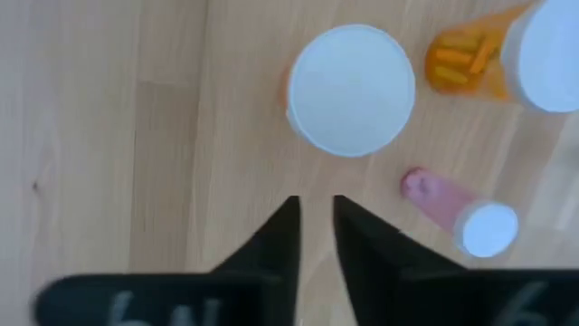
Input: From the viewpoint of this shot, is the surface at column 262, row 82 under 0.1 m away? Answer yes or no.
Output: no
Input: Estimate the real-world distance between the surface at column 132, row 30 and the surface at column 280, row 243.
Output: about 0.185 m
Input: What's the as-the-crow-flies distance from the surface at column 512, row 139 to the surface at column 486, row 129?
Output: about 0.080 m
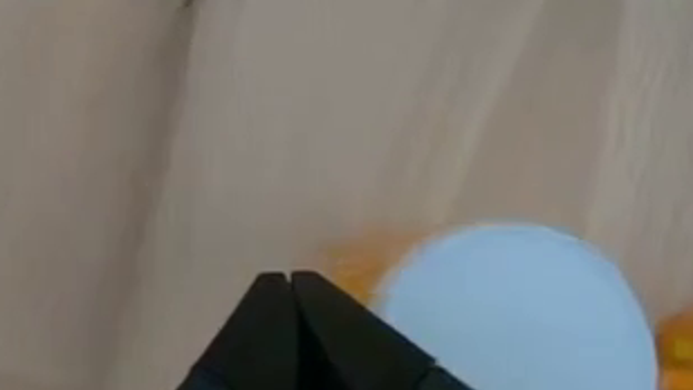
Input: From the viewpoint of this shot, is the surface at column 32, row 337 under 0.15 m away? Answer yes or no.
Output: no
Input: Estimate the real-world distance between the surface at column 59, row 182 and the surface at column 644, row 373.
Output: about 0.154 m
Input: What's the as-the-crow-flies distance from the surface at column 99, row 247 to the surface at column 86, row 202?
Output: about 0.014 m
